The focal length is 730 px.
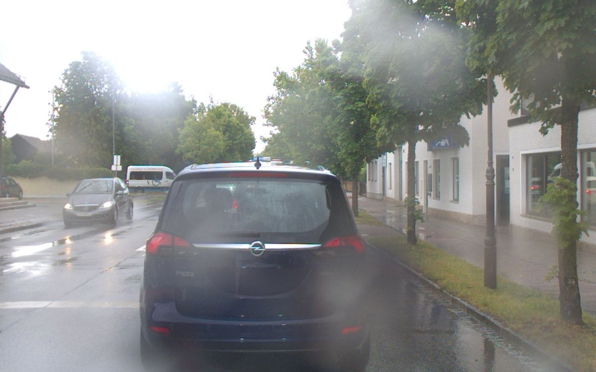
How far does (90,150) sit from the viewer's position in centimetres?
5525

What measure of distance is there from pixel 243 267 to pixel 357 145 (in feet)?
75.1

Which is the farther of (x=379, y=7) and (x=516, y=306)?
(x=379, y=7)

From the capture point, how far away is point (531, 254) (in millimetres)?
14704

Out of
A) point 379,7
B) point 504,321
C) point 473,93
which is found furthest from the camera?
point 473,93

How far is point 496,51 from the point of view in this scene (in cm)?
726

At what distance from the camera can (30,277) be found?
11.3 metres

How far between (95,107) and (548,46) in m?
53.4

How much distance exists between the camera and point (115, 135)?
52.6 metres

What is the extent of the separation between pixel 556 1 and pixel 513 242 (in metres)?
11.8

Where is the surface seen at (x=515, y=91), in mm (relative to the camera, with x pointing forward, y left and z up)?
(7304, -2160, 893)

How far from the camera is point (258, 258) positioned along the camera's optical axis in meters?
5.15

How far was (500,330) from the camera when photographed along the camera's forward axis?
25.0ft

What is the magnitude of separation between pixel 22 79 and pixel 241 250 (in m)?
36.2

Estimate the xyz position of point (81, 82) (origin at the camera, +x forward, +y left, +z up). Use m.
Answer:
(56.07, 16.59, 7.58)

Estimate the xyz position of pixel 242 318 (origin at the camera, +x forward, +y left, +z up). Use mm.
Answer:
(5111, 389, -879)

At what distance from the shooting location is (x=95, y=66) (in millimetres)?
55567

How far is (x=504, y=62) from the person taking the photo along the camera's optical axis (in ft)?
24.2

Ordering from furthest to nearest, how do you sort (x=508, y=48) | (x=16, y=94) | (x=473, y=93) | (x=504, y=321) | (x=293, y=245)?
(x=16, y=94) → (x=473, y=93) → (x=504, y=321) → (x=508, y=48) → (x=293, y=245)

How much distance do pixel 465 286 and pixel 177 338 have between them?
5575mm

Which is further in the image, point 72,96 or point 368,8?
point 72,96

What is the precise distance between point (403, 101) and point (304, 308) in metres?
10.4
